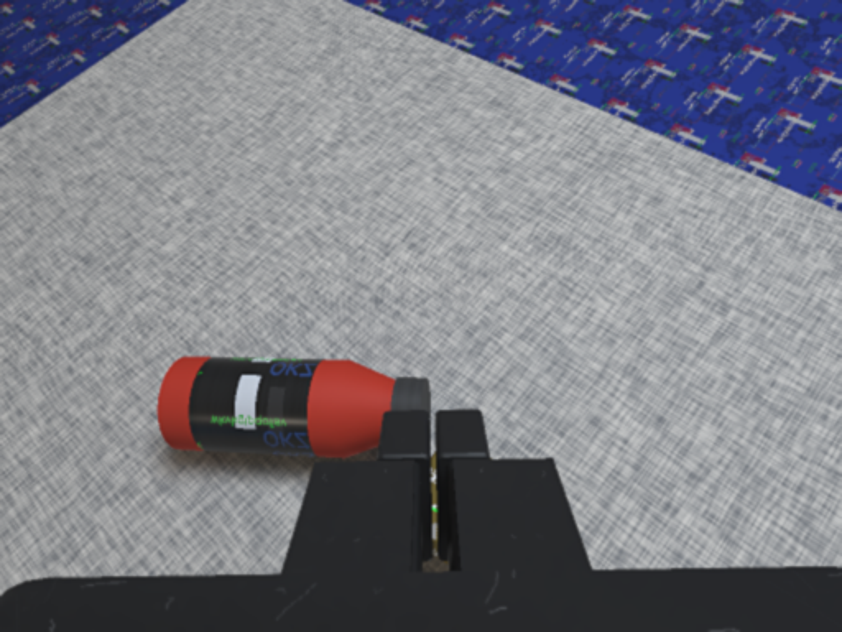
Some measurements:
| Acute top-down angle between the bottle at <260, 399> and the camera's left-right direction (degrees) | 5 degrees |
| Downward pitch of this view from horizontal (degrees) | 58 degrees |
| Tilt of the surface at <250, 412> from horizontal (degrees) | 30 degrees |
